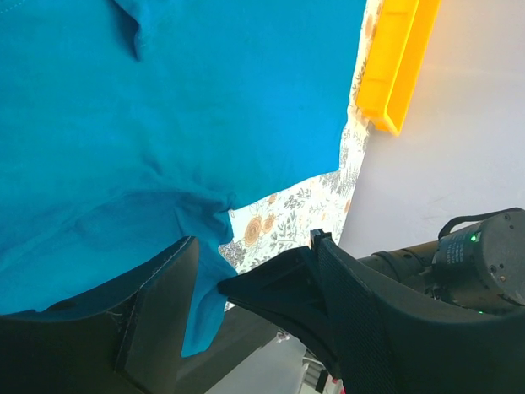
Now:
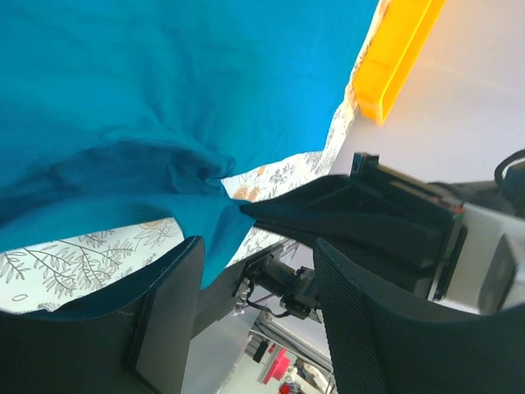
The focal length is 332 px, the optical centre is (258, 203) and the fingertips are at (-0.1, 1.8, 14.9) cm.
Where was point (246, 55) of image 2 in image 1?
[228, 106]
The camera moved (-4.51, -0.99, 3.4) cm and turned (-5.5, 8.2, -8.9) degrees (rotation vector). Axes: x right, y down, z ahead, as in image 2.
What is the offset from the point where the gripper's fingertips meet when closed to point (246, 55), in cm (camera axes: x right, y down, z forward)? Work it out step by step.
Same point in image 1: (228, 106)
Lens distortion: small
Without the rotation = (228, 106) rotated by (5.5, -8.2, 8.9) degrees = (196, 60)
Parallax in x = 196 - 246 = -50 px
Pixels from centre = 196 - 258 = -62 px
Depth = (focal length * move right - pixels from centre * move ahead) / parallax = (332 * (-4.51) - (-62) * 3.4) / (-50) = (-1497.32 - (-210.8)) / (-50) = -1286.52 / (-50) = 25.7 cm
Right of the camera = (x - centre x) * depth / focal length = (246 - 258) * 25.7 / 332 = -0.9 cm
Down from the camera = (y - centre y) * depth / focal length = (55 - 203) * 25.7 / 332 = -11.5 cm
From the fingertips = (right, down, depth) - fingertips = (-0.9, -11.5, 25.7) - (-0.1, 1.8, 14.9) = (-0.8, -13.3, 10.8) cm
If I closed now, would that point be between the fingertips? no
